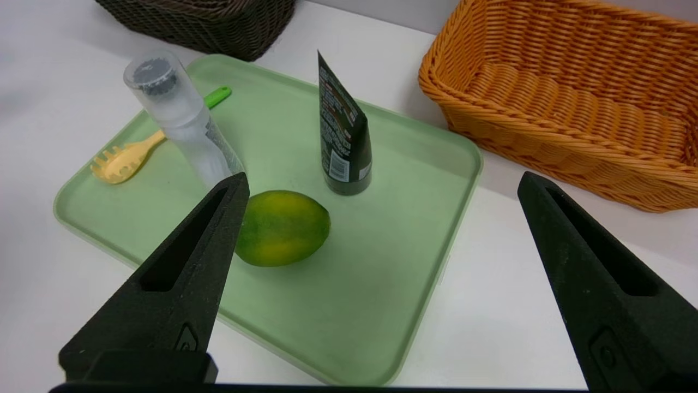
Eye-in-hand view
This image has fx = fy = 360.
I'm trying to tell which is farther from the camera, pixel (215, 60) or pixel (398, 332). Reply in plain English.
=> It's pixel (215, 60).
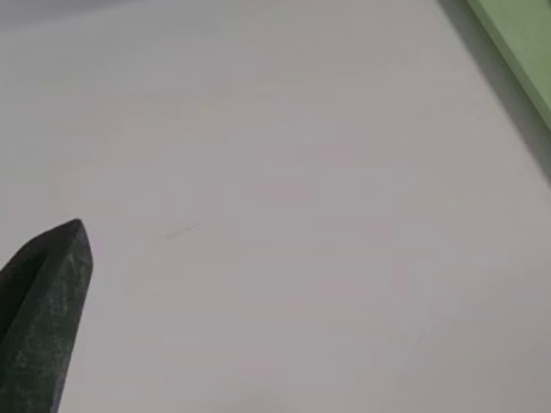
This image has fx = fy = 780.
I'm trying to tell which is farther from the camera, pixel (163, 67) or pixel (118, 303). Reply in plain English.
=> It's pixel (163, 67).
